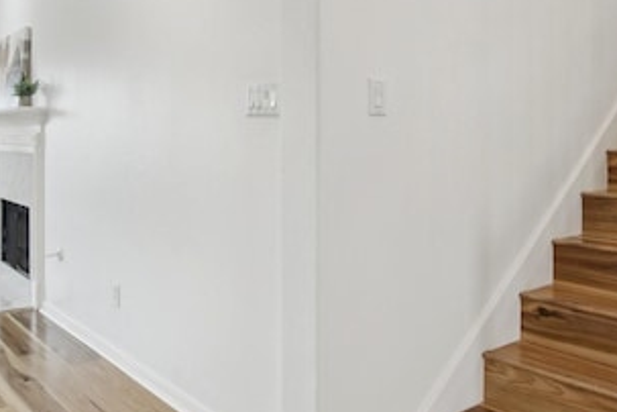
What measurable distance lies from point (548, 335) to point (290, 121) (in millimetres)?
1317

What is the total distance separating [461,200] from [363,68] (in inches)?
26.2

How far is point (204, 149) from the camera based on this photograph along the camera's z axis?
8.42 feet

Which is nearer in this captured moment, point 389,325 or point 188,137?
point 389,325

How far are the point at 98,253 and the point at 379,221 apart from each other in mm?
2074

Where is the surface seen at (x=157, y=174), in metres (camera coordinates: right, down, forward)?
(-0.69, -0.15, 2.91)

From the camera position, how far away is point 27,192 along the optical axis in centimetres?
451

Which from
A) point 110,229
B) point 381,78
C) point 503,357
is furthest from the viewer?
point 110,229

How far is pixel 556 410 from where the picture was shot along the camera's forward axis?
218cm

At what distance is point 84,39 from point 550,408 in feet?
9.84

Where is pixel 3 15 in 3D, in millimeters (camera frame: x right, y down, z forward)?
(-2478, -1551, 5043)

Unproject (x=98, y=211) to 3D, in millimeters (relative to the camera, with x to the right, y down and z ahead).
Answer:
(-1156, 20, 3510)

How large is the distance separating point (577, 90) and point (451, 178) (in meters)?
0.99

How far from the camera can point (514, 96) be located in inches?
97.5

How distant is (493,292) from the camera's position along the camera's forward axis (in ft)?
8.07

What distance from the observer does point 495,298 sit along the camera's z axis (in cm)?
246

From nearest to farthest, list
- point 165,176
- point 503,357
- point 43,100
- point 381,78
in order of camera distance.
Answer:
point 381,78
point 503,357
point 165,176
point 43,100

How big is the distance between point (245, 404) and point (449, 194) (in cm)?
108

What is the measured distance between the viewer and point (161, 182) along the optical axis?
288 cm

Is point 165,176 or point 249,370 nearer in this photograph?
point 249,370

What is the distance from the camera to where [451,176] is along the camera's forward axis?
224 cm

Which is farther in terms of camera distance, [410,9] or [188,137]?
[188,137]

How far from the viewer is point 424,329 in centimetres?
220
